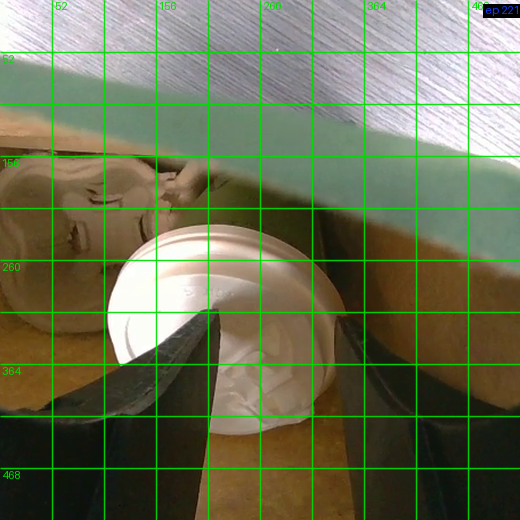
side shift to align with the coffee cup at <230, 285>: 0.6 in to the left
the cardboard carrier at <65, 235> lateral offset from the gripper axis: 5.4 in to the left
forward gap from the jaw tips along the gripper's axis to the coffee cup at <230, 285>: 0.3 in
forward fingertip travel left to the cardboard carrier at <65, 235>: 4.6 in
